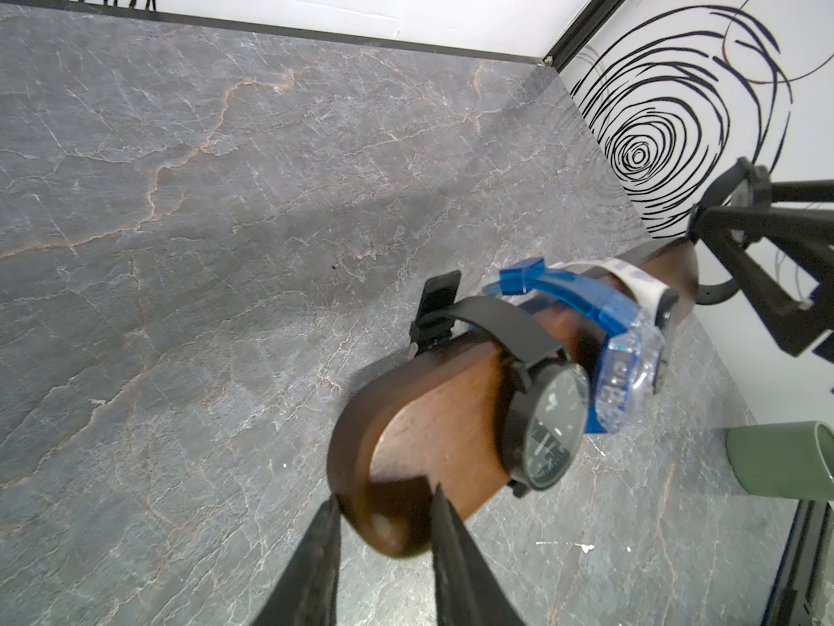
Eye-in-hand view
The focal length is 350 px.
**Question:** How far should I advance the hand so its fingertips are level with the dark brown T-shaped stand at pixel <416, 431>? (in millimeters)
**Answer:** 7mm.

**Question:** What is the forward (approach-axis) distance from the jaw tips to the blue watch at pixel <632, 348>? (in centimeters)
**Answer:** 4.0cm.

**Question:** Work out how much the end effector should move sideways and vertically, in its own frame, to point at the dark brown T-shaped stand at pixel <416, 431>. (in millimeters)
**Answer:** Right by 8mm / up by 21mm.

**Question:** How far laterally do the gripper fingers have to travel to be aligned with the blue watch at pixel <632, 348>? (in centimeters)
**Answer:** Right by 8.5cm.

